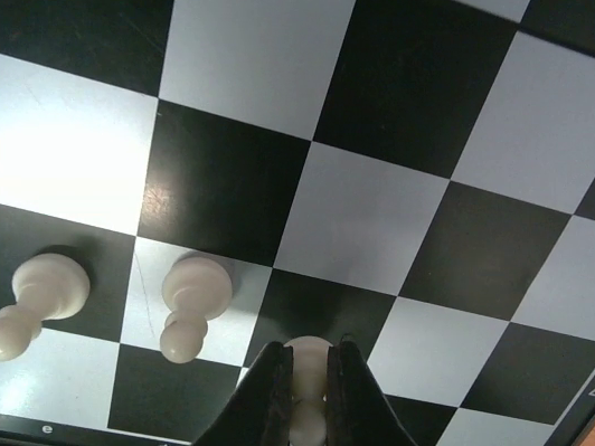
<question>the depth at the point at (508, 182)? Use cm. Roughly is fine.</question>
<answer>10 cm or so.</answer>
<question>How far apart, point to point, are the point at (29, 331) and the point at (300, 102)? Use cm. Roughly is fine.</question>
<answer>~7 cm</answer>
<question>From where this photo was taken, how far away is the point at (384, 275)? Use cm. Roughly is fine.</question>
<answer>Maybe 11 cm.</answer>
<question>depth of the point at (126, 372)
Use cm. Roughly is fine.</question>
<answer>About 12 cm from the camera.</answer>
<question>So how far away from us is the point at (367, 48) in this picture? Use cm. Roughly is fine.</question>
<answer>8 cm, roughly.</answer>
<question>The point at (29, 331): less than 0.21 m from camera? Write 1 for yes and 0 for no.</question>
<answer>1</answer>
